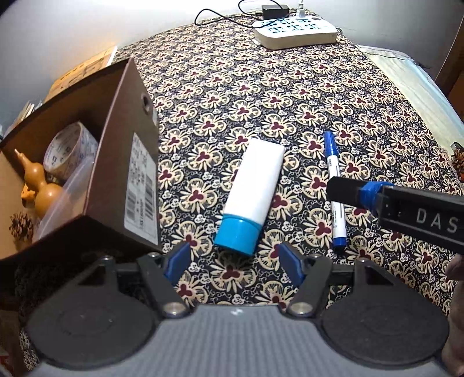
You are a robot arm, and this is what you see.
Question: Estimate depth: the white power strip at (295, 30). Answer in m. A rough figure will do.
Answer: 0.32 meters

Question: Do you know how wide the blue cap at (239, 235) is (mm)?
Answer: 36 millimeters

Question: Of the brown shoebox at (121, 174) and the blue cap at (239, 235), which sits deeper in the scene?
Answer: the blue cap

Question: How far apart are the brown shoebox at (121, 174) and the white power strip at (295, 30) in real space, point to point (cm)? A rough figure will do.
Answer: 39 centimeters

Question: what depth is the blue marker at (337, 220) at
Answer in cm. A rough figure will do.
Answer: 19 centimeters

